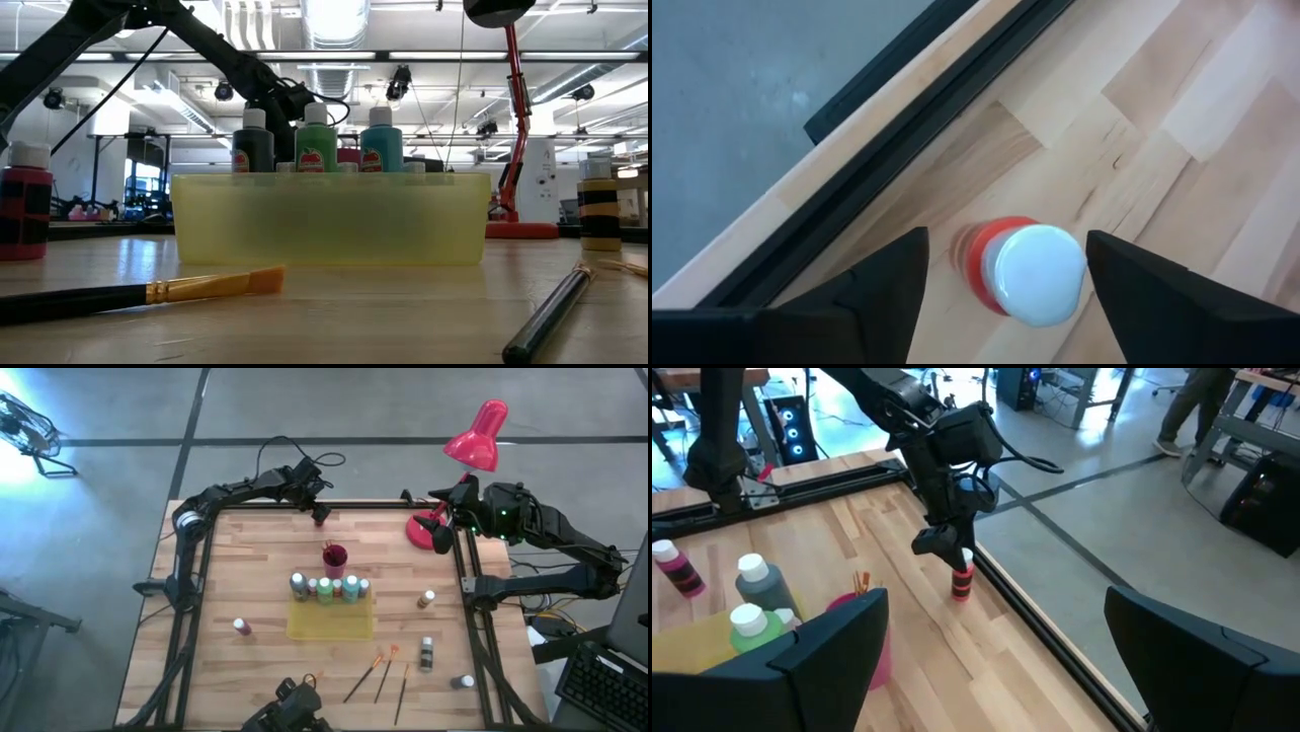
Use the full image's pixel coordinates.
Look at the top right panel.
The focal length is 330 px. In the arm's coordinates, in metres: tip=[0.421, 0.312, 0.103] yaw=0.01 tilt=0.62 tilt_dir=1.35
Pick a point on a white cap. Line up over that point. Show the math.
White cap: at (1026, 275)
Going straight down, the gripper lands at: (1009, 241)
Gap right in the image ≈ -0.001 m
Gap up in the image ≈ -0.011 m
Image right, in the arm's axes = (cos(yaw), sin(yaw)) = (cos(0.01), sin(0.01)) = (1.000, 0.010)
Image up, in the arm's axes = (-sin(yaw), cos(yaw)) = (-0.010, 1.000)
Move = gap right * image right + gap up * image up = -0.001 * (1.000, 0.010) + (-0.011) * (-0.010, 1.000) = (-0.001, -0.011) m
New position = tip + move = (0.421, 0.312) + (-0.001, -0.011) = (0.420, 0.301) m
Length of the move = sqrt((-0.001)^2 + (-0.011)^2) = 0.011 m
Lined up before the move (within 0.02 m)? 0.011 < 0.02, so yes
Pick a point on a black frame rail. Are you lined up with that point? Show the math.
Black frame rail: at (906, 152)
Going straight down, the gripper lands at: (1009, 241)
Gap right in the image ≈ -0.039 m
Gap up in the image ≈ 0.050 m
Image right, in the arm's axes = (cos(yaw), sin(yaw)) = (cos(0.01), sin(0.01)) = (1.000, 0.010)
Image up, in the arm's axes = (-sin(yaw), cos(yaw)) = (-0.010, 1.000)
Move = gap right * image right + gap up * image up = -0.039 * (1.000, 0.010) + 0.050 * (-0.010, 1.000) = (-0.040, 0.050) m
New position = tip + move = (0.421, 0.312) + (-0.040, 0.050) = (0.381, 0.362) m
Length of the move = sqrt((-0.040)^2 + 0.050^2) = 0.064 m
Lined up (within 0.02 m)? 0.064 >= 0.02, so no
